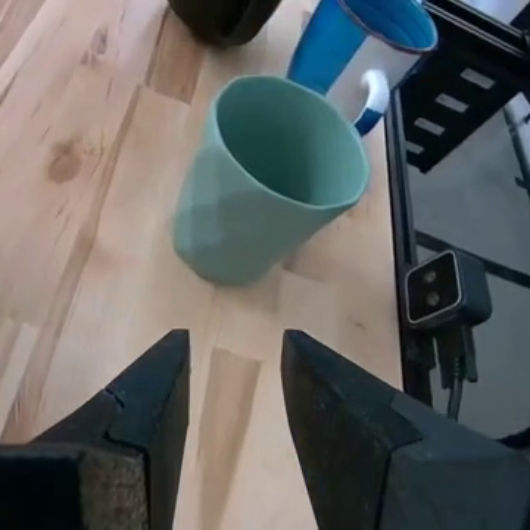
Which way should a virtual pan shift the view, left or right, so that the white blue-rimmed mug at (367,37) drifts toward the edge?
left
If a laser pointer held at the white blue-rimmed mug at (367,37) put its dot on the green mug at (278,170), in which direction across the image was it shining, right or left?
left
